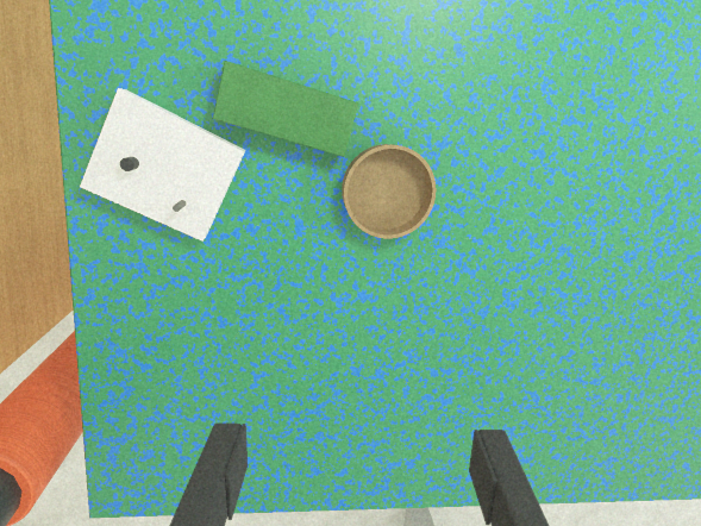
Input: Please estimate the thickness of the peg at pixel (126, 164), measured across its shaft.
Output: about 0.010 m
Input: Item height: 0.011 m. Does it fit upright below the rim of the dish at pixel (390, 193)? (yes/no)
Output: yes
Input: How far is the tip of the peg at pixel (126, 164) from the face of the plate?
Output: about 0.013 m
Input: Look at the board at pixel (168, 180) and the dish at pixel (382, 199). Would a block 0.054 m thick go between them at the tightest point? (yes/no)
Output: yes
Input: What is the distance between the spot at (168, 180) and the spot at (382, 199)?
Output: about 0.180 m
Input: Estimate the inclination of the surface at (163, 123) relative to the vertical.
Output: about 90 deg
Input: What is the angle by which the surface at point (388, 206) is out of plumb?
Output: about 90 deg
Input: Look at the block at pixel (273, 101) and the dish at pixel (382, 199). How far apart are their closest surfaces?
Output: about 0.010 m
